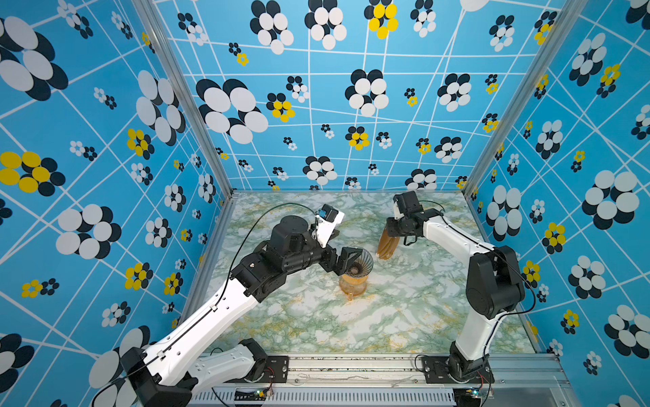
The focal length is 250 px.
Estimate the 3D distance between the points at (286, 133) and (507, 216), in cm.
95.0
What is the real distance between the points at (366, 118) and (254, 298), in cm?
79.0
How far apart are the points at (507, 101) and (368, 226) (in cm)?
69.9
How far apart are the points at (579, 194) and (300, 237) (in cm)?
80.2
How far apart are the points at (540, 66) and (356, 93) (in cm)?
58.9
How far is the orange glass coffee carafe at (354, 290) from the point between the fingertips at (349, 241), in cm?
32.5
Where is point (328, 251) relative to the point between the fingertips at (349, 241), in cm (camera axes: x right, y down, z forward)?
-5.5, 1.2, -9.1
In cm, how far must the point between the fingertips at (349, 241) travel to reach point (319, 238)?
11.1
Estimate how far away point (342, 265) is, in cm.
56.2
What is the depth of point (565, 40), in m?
0.739
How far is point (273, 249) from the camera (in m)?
0.494
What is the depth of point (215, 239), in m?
1.103
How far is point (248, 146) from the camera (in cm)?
107.2
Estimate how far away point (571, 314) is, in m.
0.725
